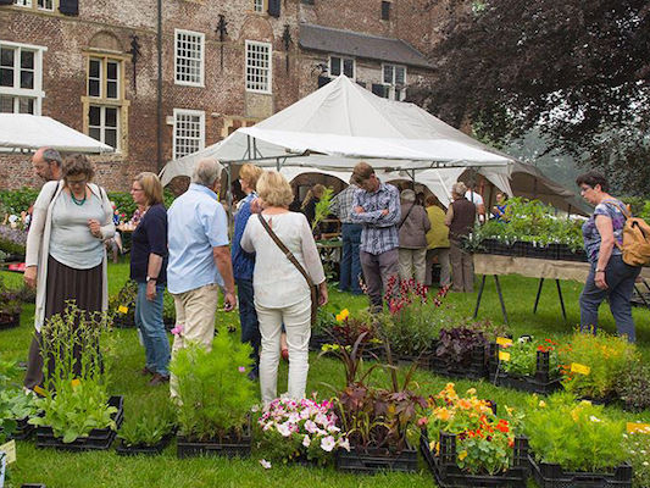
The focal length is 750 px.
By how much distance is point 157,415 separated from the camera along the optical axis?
4.92 meters

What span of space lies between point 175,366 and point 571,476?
237cm

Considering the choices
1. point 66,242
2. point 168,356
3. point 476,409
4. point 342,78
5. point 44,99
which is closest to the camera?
point 476,409

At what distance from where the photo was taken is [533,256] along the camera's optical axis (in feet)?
29.3

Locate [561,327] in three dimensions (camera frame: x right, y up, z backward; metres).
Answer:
(3.09, -1.09, -9.79)

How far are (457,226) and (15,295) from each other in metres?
7.00

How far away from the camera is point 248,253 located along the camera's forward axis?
572 centimetres

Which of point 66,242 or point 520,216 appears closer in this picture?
point 66,242

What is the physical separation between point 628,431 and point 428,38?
3222 cm

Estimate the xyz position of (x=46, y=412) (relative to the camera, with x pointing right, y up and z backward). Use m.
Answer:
(-1.77, -1.08, -4.78)

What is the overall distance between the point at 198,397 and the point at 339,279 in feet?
30.4

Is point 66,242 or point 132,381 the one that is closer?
point 66,242

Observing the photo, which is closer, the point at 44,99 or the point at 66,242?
the point at 66,242

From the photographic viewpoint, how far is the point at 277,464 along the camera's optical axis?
4563 mm

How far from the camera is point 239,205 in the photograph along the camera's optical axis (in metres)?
6.29

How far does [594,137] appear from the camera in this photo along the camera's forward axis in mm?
20681

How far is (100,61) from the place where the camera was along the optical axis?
24.3 meters

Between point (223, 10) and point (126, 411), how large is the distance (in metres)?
23.7

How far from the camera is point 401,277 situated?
11476mm

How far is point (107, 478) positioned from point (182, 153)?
2282 centimetres

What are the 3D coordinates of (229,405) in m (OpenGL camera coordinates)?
(-0.58, -0.98, -4.54)

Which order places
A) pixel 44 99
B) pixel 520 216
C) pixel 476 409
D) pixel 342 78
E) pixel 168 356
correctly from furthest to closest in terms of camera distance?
pixel 44 99 > pixel 342 78 > pixel 520 216 > pixel 168 356 > pixel 476 409

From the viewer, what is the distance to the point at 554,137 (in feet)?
68.7
